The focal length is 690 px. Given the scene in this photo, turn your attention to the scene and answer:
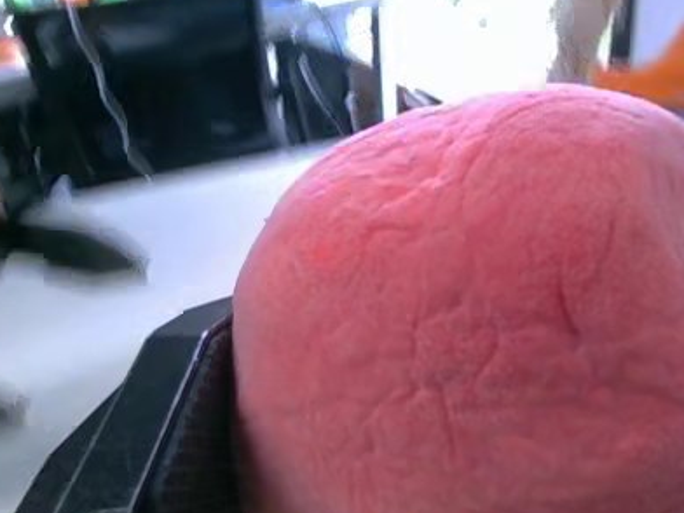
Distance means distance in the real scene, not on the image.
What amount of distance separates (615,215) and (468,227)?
0.014m

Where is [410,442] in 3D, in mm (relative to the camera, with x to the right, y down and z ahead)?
(6, 17, 62)

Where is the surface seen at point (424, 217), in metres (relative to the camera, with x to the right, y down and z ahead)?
(0.008, -0.004, 0.066)

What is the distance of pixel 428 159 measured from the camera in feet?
0.234

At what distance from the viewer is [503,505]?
0.059 metres

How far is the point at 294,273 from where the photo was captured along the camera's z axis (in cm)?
7.2

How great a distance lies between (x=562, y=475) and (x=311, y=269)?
3.1 cm

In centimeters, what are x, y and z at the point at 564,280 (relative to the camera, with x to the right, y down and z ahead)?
(2.0, 0.2, 6.0)

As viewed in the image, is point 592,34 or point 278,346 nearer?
point 278,346

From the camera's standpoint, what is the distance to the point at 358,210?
0.071m

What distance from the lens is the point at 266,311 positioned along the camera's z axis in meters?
0.073

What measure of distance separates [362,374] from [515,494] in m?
0.018

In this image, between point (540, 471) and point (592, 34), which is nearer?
point (540, 471)

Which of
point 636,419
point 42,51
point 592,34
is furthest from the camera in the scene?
point 42,51

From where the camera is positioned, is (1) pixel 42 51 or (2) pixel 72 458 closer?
(2) pixel 72 458

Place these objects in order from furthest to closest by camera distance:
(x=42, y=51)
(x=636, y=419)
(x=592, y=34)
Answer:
(x=42, y=51)
(x=592, y=34)
(x=636, y=419)

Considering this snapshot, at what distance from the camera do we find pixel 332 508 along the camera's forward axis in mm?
66

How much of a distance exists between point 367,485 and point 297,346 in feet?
0.050

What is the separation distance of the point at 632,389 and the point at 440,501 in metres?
0.020

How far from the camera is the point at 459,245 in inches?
2.50

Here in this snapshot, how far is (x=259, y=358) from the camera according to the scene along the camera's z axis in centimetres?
7.2

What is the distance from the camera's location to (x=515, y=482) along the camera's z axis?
59 millimetres
